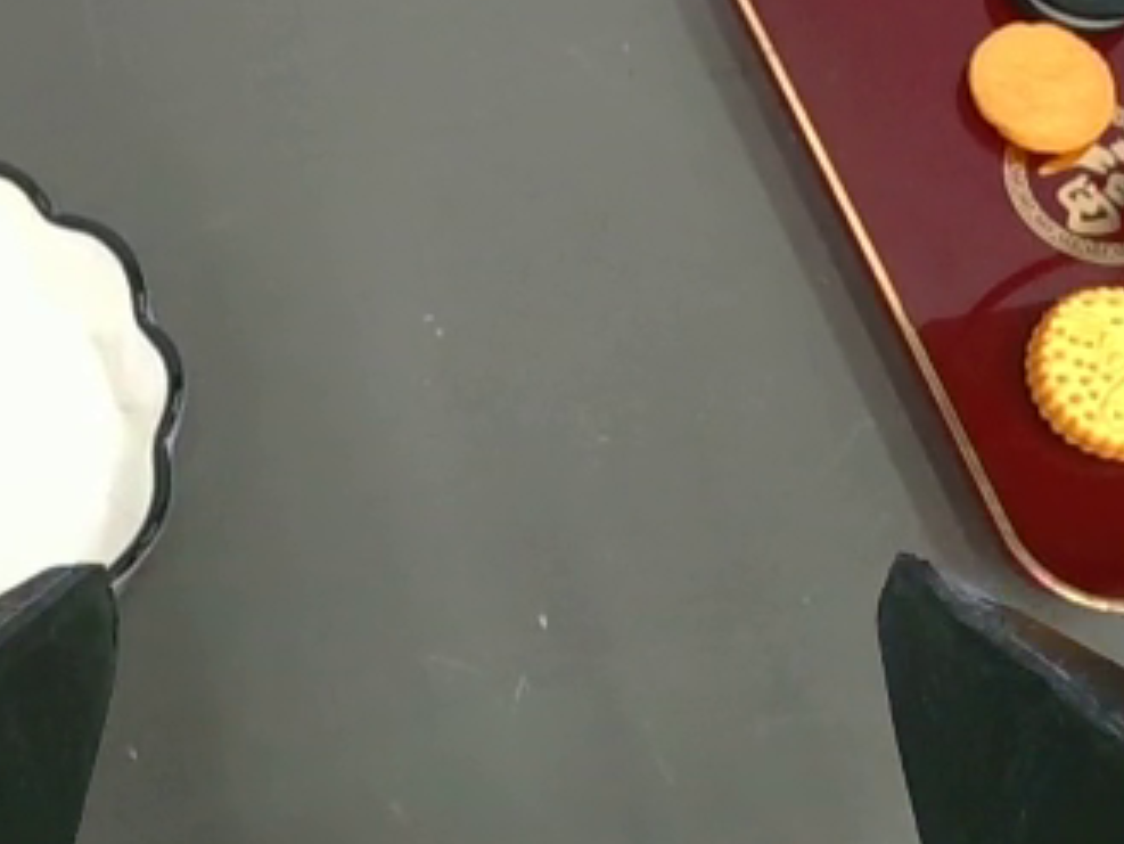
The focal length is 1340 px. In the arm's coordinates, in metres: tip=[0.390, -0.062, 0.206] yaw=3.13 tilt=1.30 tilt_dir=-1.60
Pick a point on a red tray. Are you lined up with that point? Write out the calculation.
Red tray: at (876, 220)
Going straight down, the gripper lands at: (472, 829)
Offset right in the image ≈ 0.114 m
Offset up in the image ≈ 0.166 m
Image right, in the arm's axes = (cos(yaw), sin(yaw)) = (cos(3.13), sin(3.13)) = (-1.000, 0.012)
Image up, in the arm's axes = (-sin(yaw), cos(yaw)) = (-0.012, -1.000)
Move = offset right × image right + offset up × image up = 0.114 × (-1.000, 0.012) + 0.166 × (-0.012, -1.000) = (-0.116, -0.165) m
Target = tip + move = (0.390, -0.062) + (-0.116, -0.165) = (0.274, -0.227) m
Distance to move = √((-0.116)² + (-0.165)²) = 0.202 m
Lined up (within 0.02 m)? 0.202 ≥ 0.02, so no
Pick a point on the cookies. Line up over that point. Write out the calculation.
Cookies: at (1122, 374)
Going straight down, the gripper lands at: (472, 829)
Offset right in the image ≈ 0.172 m
Offset up in the image ≈ 0.114 m
Image right, in the arm's axes = (cos(yaw), sin(yaw)) = (cos(3.13), sin(3.13)) = (-1.000, 0.012)
Image up, in the arm's axes = (-sin(yaw), cos(yaw)) = (-0.012, -1.000)
Move = offset right × image right + offset up × image up = 0.172 × (-1.000, 0.012) + 0.114 × (-0.012, -1.000) = (-0.173, -0.112) m
Target = tip + move = (0.390, -0.062) + (-0.173, -0.112) = (0.217, -0.174) m
Distance to move = √((-0.173)² + (-0.112)²) = 0.206 m
Lined up before moving (within 0.02 m)? 0.206 ≥ 0.02, so no
